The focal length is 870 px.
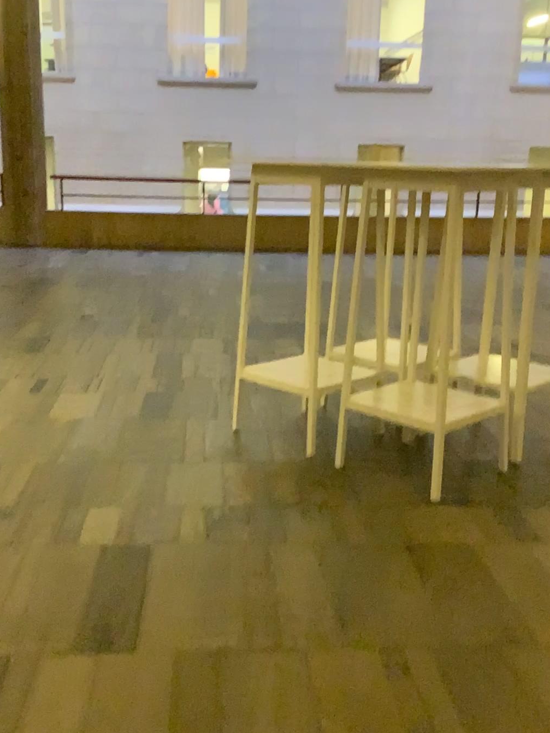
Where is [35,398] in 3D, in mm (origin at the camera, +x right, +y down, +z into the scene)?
(-1142, 152, 4110)

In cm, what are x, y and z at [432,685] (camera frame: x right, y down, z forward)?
(36, 73, 200)

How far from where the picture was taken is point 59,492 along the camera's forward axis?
3038 mm

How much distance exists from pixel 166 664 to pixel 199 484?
1.14m

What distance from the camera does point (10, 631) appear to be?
2168 millimetres

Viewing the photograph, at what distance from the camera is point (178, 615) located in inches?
89.2

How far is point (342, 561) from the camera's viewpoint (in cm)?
259

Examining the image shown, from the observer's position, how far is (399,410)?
352 cm

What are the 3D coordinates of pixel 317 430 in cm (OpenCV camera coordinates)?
(19, 28, 380)

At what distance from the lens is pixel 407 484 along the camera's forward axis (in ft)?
10.6

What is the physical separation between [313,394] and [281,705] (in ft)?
6.34

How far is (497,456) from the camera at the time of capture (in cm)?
348

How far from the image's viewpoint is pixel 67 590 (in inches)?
93.4

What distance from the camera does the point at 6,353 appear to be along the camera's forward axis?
4.92 metres
